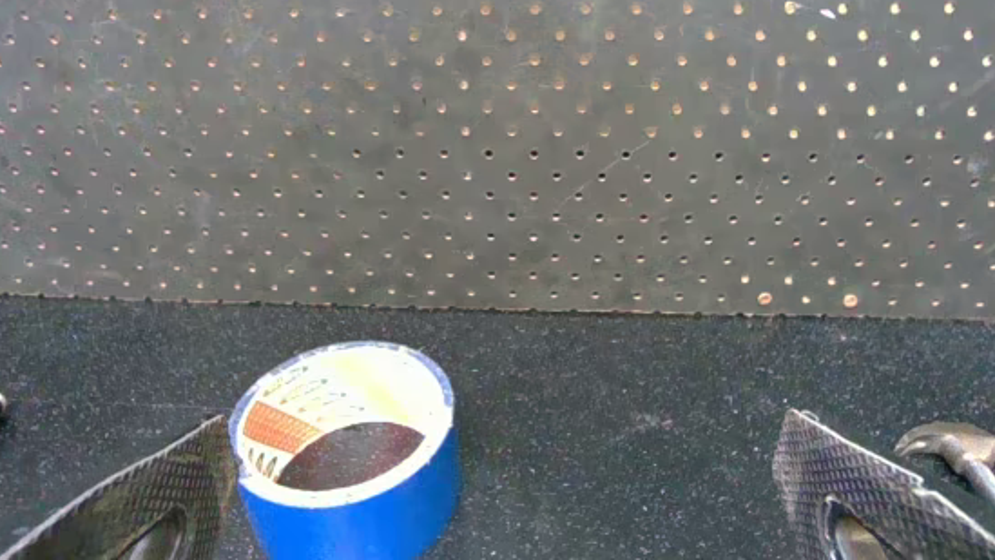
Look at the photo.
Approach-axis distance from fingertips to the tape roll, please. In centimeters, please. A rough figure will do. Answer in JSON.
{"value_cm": 14}

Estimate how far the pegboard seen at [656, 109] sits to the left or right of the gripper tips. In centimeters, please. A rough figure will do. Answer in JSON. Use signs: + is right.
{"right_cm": 8}

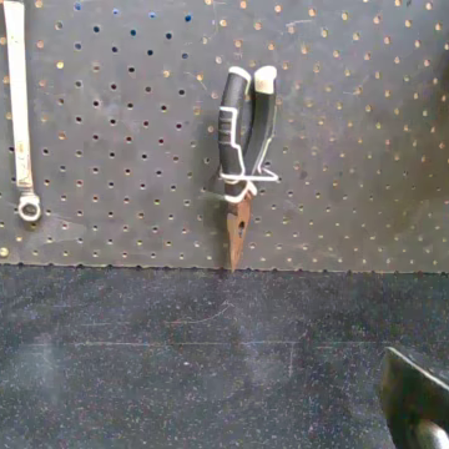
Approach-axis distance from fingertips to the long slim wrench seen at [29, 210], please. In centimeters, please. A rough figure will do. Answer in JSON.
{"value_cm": 23}

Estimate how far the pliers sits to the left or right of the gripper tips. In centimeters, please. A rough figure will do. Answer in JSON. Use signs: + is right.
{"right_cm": 4}

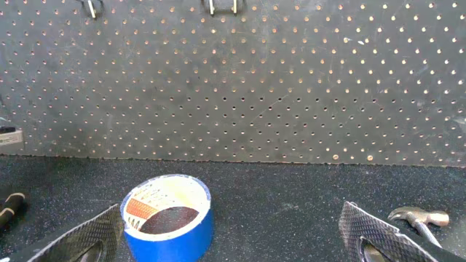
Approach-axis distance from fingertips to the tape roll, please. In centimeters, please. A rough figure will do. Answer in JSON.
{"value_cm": 14}

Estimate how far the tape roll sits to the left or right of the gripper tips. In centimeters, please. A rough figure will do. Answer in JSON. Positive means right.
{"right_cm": -9}

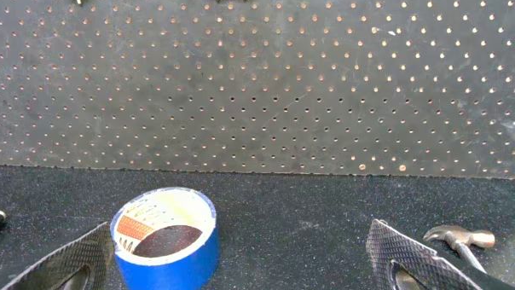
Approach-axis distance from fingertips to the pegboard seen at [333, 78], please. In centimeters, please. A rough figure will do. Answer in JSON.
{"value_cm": 24}

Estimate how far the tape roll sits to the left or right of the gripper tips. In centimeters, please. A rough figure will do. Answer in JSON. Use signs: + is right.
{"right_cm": -9}

